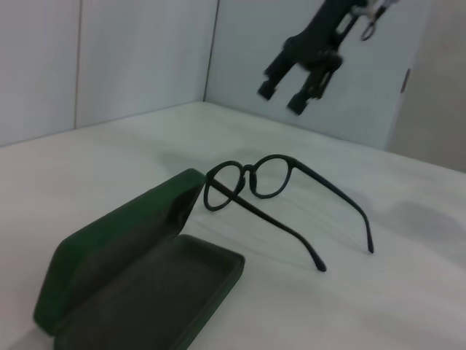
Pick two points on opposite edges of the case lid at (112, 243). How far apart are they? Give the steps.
Actual span: about 15.0 cm
Edge pixels: (36, 306), (200, 173)
Span in the image = sqrt((200 - 36)^2 + (306 - 173)^2) = 211 px
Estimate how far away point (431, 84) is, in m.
1.067
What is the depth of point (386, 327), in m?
0.347
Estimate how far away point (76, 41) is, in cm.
58.1
